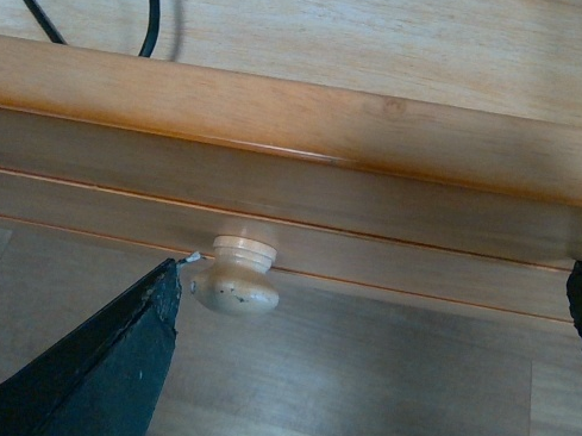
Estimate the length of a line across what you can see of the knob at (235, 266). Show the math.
Real span: about 1.9 cm
Opposite edges: (235, 236), (235, 315)
Span in the image = 315 - 236 = 79 px
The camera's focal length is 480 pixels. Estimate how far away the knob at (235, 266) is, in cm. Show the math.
Depth = focal length * real span / span in the image = 480 * 1.9 / 79 = 11.5 cm
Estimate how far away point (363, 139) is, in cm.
7.5
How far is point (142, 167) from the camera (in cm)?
8.8
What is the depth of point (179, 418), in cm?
42.0
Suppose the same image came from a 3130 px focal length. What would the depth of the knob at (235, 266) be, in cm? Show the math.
Depth = focal length * real span / span in the image = 3130 * 1.9 / 79 = 75.3 cm
